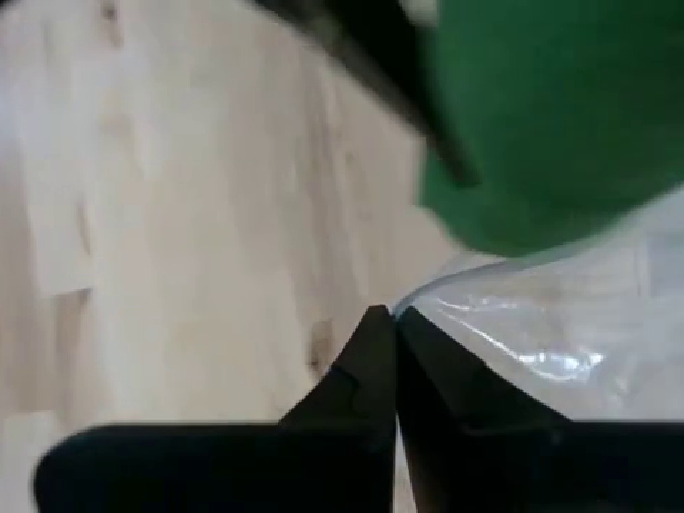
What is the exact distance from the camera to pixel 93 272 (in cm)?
29.8

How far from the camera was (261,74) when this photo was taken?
278mm

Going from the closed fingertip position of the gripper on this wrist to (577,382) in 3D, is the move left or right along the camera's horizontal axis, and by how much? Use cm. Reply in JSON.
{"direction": "right", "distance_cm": 10.8}

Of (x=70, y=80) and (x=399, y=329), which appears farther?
(x=70, y=80)

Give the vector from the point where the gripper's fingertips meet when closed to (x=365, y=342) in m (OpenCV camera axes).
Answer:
(-0.007, -0.003, -0.025)

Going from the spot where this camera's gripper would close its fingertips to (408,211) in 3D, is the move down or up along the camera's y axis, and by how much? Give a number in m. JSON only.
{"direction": "up", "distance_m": 0.043}

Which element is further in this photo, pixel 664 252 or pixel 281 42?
pixel 281 42

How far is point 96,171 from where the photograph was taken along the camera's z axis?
0.986ft

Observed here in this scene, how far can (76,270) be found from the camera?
301mm

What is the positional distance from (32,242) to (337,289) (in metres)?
0.21

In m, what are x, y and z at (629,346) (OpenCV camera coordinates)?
(0.144, 0.045, 0.229)

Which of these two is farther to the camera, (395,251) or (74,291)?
(74,291)

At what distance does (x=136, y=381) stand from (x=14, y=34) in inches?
9.94

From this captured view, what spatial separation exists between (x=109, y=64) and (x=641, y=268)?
0.34 metres

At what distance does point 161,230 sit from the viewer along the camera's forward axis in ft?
0.95

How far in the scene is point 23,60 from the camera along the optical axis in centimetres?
31.7

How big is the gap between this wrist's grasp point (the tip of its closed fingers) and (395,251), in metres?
0.15

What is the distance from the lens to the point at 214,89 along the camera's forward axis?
0.934 ft

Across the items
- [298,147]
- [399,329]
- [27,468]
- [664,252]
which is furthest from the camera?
[27,468]

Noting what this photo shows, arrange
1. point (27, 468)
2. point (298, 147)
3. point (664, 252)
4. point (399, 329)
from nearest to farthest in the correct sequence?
point (399, 329) → point (664, 252) → point (298, 147) → point (27, 468)

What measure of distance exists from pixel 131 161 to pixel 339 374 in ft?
0.89

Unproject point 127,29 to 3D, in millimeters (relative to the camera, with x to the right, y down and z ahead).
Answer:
(-139, -148, 300)

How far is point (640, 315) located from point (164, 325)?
26.4 centimetres

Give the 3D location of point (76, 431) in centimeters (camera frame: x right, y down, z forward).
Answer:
(-17.0, 11.2, 29.6)

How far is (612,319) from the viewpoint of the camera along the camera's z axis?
23.1cm

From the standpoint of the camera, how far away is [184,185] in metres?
0.29

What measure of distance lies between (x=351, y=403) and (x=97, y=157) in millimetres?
299
